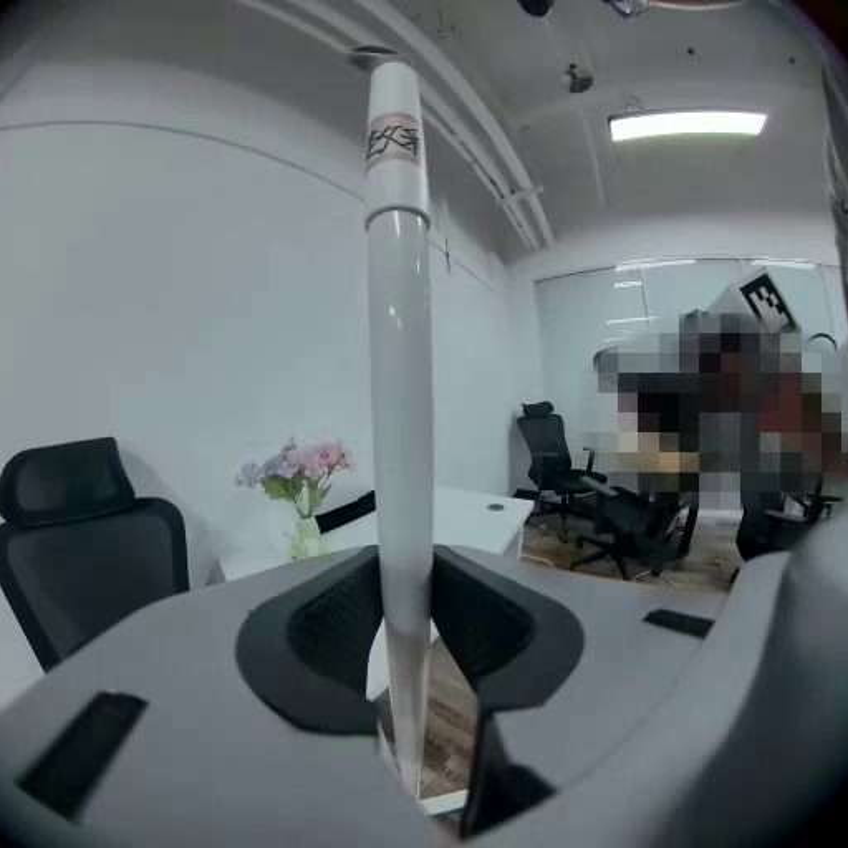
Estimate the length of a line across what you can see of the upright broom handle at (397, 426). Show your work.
Real span ≈ 2.0 cm
Endpoints: (373, 427), (431, 425)
Apparent span = √((431 − 373)² + (427 − 425)²) = 58 px
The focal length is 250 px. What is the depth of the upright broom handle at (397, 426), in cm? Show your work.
Depth = focal length × real span ÷ apparent span = 250 × 2.0 ÷ 58 = 8.6 cm
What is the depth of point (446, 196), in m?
1.446
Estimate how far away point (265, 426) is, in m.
0.687
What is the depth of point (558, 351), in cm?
214.8
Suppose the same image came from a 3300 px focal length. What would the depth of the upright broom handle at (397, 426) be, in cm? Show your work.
Depth = focal length × real span ÷ apparent span = 3300 × 2.0 ÷ 58 = 113.8 cm
